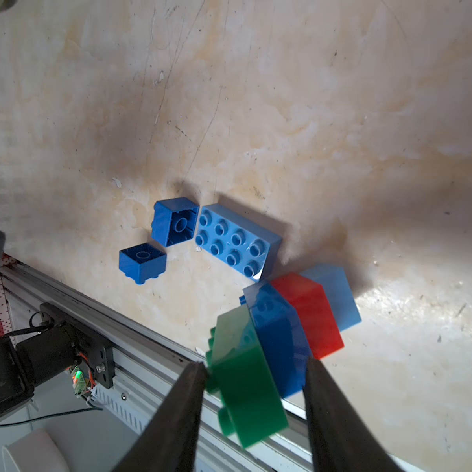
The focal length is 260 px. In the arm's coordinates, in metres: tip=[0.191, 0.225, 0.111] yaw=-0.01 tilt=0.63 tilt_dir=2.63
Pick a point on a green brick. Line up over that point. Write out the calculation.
Green brick: at (251, 415)
Where the gripper would land: (252, 382)
Gap right in the image ≈ 0.004 m
Gap up in the image ≈ -0.006 m
Image right, in the arm's axes = (cos(yaw), sin(yaw)) = (cos(-0.01), sin(-0.01)) = (1.000, -0.010)
Image up, in the arm's axes = (-sin(yaw), cos(yaw)) = (0.010, 1.000)
Move = gap right × image right + gap up × image up = 0.004 × (1.000, -0.010) + (-0.006) × (0.010, 1.000) = (0.004, -0.006) m
Target = tip + move = (0.191, 0.225) + (0.004, -0.006) = (0.195, 0.219) m
Length of the move = √(0.004² + (-0.006)²) = 0.007 m
Lined up before the move (within 0.02 m)? 0.007 < 0.02, so yes
